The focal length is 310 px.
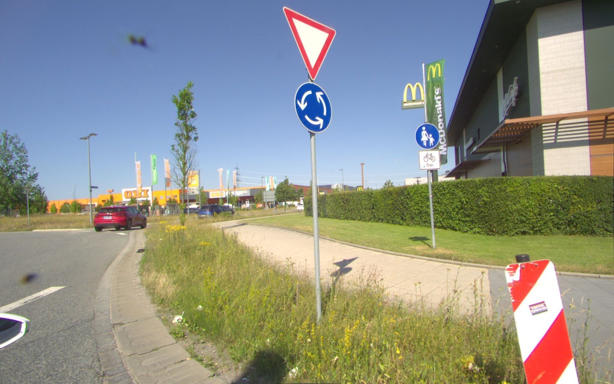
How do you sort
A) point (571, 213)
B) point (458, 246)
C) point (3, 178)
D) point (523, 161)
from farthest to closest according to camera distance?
1. point (3, 178)
2. point (523, 161)
3. point (571, 213)
4. point (458, 246)

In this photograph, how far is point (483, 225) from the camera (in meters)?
9.69

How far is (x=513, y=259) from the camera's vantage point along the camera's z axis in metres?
6.36

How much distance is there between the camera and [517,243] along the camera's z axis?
818cm

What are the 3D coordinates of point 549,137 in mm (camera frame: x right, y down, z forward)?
(10301, -2472, 13359)

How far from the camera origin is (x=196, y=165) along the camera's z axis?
44.5 feet

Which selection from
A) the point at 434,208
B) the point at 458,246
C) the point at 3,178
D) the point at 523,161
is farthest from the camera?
the point at 3,178

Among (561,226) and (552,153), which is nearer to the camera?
(561,226)

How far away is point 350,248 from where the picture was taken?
27.6 feet

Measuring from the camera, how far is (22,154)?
39.0 metres

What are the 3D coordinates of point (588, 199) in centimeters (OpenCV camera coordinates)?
(740, 4, 827)

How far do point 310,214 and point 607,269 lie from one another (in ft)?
64.8

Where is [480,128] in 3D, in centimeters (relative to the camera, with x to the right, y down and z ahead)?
(1551, -597, 2820)

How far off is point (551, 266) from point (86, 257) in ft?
34.8

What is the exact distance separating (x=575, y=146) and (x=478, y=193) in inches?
276

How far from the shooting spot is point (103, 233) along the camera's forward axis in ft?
53.4

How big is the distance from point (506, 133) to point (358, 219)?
323 inches

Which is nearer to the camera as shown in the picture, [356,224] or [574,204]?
[574,204]

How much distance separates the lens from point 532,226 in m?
8.90

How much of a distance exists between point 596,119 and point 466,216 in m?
8.02

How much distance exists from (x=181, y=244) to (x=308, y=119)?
19.3 feet

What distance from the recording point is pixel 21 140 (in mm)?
39332
